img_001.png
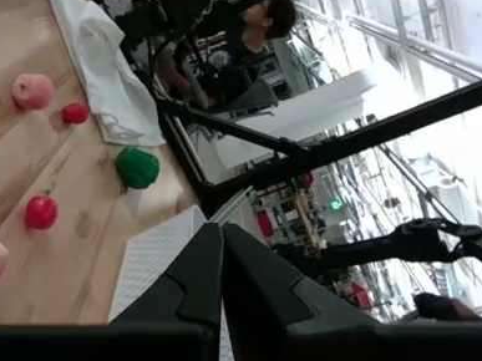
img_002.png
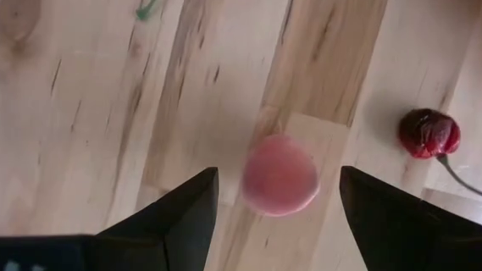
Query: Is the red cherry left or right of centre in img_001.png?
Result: left
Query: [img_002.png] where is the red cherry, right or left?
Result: right
